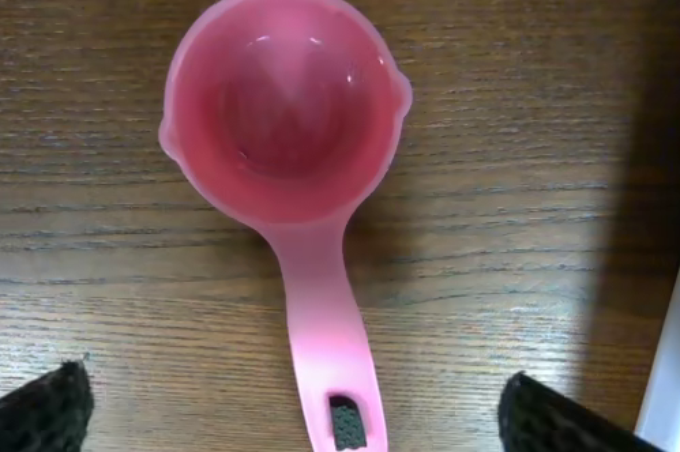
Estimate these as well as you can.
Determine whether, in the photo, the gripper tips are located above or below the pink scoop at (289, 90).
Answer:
below
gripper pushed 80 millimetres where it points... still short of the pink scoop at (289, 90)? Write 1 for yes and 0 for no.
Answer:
0
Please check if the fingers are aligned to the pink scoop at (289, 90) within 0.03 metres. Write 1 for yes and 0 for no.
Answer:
0
